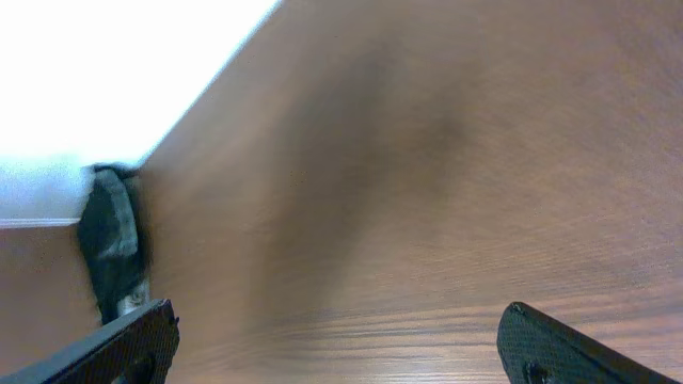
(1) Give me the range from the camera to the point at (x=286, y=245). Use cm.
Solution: 41.3 cm
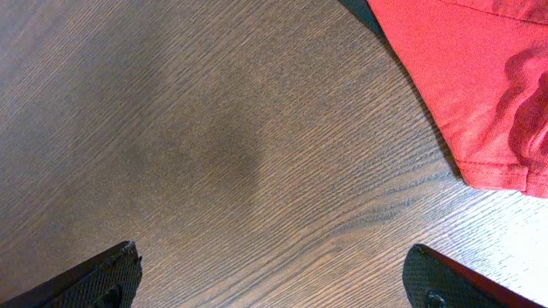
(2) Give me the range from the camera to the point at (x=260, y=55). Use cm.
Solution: 22.4 cm
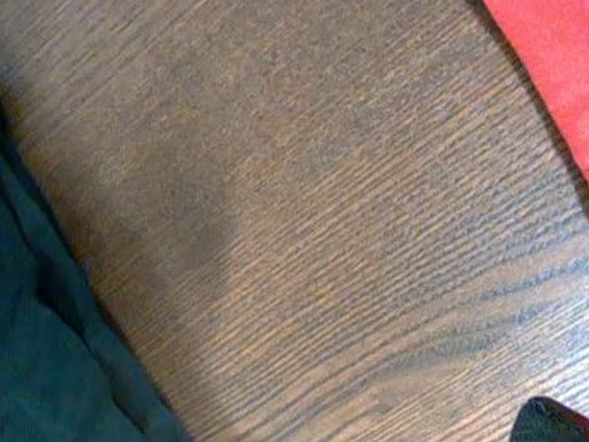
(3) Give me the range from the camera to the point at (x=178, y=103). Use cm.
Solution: 22.7 cm
